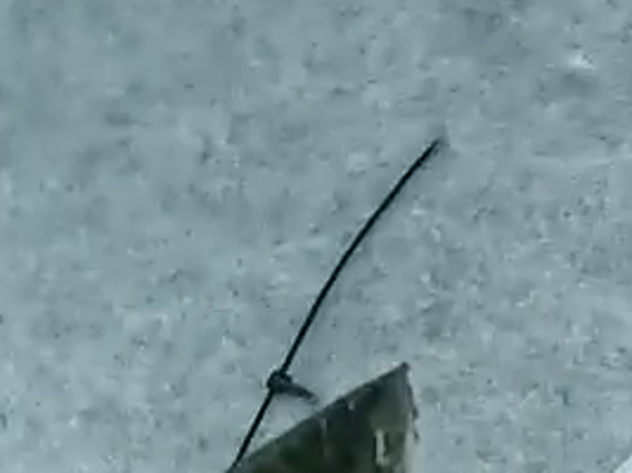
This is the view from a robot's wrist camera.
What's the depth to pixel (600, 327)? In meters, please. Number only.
0.242
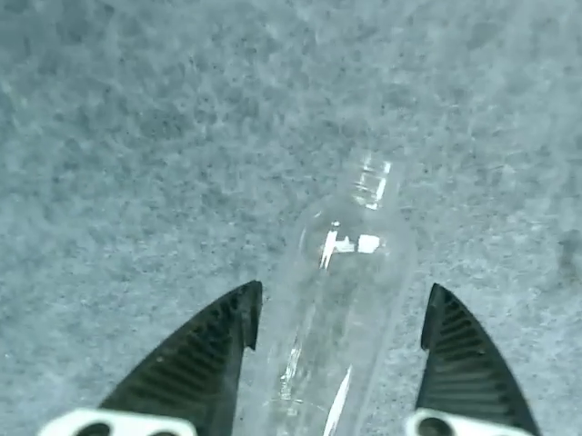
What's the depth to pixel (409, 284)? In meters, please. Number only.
0.158
